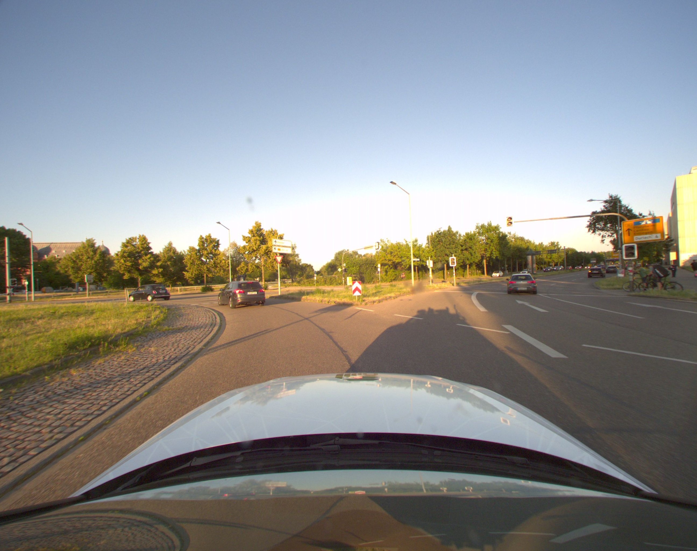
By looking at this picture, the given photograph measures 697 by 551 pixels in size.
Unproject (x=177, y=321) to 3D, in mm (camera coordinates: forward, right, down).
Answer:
(9313, -6291, 1670)

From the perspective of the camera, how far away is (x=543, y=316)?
28.6 ft

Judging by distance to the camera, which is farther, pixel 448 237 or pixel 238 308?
pixel 448 237

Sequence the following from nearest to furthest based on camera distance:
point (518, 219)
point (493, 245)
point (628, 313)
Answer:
point (628, 313) → point (518, 219) → point (493, 245)

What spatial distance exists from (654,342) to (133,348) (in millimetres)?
10965

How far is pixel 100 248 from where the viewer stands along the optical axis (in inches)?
1826

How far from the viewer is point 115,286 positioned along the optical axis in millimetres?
72845

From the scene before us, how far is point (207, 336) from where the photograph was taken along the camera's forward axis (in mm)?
6775

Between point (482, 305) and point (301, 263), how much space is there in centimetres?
6301

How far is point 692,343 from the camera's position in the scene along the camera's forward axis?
5192 mm

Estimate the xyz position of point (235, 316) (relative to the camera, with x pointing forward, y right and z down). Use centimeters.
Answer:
(1060, -481, 170)

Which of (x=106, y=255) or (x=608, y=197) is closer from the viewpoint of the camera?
(x=608, y=197)

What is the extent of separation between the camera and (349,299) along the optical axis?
573 inches

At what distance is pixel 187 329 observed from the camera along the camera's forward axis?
7658 millimetres

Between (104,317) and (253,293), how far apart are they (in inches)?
228

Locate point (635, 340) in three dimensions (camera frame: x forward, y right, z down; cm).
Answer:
(556, 601, 140)

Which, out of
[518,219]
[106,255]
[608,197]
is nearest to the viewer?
[518,219]

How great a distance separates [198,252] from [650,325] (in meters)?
46.2

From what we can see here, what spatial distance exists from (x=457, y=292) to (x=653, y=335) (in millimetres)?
14642

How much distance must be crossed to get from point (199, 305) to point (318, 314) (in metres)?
10.0

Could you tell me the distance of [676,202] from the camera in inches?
2908

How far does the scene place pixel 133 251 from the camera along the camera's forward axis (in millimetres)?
39695

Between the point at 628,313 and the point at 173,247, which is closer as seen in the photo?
the point at 628,313
